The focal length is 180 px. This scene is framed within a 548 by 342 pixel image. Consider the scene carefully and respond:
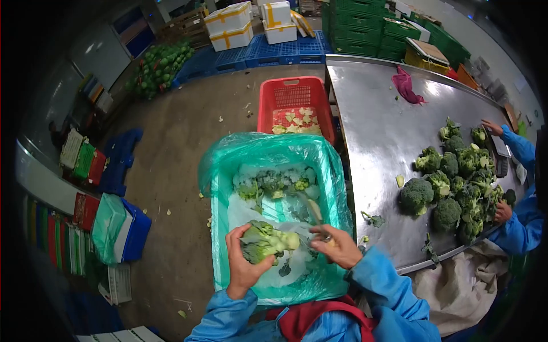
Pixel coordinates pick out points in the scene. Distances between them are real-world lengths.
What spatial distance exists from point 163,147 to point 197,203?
0.861m

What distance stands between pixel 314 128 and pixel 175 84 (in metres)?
2.394

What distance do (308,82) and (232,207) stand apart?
0.983 m

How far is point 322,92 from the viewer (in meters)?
1.018

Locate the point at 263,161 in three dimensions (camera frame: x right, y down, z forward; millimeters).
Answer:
(-71, -31, 614)

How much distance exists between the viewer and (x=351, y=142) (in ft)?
2.076

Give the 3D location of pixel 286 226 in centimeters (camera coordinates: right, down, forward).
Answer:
(1.0, 21.0, 63.1)

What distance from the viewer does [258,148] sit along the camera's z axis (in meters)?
0.589

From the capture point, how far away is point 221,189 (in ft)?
1.943

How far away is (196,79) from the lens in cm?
206.3

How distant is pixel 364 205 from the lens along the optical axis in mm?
540

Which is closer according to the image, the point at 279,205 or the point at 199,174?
the point at 199,174

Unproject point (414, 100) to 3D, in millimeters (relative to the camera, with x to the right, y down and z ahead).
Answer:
(680, -357, 661)

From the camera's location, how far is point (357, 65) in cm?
79.8

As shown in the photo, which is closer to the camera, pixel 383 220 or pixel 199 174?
pixel 383 220

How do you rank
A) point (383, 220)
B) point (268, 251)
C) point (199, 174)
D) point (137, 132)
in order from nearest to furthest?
point (268, 251)
point (383, 220)
point (199, 174)
point (137, 132)

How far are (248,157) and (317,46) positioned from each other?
2.131 m

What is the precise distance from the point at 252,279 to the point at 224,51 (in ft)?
9.224

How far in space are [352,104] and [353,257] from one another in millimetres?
656

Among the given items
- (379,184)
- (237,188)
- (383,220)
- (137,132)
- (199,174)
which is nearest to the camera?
(383,220)

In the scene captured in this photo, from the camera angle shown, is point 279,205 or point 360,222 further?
point 279,205

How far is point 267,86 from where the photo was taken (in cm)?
110.7

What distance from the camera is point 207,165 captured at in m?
0.595
